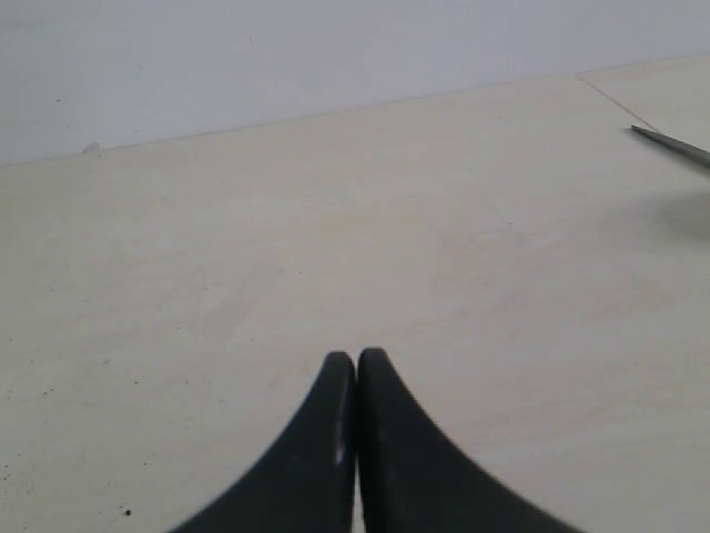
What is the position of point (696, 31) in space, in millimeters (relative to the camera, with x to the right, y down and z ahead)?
(432, -269, 696)

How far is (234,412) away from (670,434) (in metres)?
0.233

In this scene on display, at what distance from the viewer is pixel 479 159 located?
0.552 metres

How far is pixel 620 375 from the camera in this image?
31.2 cm

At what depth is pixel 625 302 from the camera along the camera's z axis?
0.361m

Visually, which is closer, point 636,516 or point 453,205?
point 636,516

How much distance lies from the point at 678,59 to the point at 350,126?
0.445m

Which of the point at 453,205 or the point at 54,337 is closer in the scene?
the point at 54,337

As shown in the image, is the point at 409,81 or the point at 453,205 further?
the point at 409,81

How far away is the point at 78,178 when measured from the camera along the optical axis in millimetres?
615

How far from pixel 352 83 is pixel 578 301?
0.409 m

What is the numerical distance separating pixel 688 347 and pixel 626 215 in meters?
0.146

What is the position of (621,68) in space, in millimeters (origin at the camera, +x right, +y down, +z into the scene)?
(349, -229, 718)

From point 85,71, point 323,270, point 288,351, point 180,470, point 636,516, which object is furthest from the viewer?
point 85,71

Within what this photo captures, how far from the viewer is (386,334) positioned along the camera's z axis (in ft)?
1.176

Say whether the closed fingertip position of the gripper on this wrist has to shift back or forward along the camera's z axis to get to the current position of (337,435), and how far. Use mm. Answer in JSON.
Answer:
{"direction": "back", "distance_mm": 38}

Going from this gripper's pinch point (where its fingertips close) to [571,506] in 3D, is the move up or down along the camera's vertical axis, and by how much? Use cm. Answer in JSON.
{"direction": "down", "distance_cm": 8.7}

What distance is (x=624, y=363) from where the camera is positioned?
1.047 ft

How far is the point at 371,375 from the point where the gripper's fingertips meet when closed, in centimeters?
2.0

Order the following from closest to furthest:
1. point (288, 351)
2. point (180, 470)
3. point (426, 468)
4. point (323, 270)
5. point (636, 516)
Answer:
point (426, 468)
point (636, 516)
point (180, 470)
point (288, 351)
point (323, 270)

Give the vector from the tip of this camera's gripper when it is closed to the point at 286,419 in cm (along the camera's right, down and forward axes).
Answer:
(-3.9, 6.5, 19.0)

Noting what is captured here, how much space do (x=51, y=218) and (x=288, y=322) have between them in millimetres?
311

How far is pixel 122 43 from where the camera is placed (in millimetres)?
603

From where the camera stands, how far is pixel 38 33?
0.585 meters

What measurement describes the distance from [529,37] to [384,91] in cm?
18.6

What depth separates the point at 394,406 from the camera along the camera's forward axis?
0.091m

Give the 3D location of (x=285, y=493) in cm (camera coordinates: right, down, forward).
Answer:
(-0.8, 3.0, 6.7)
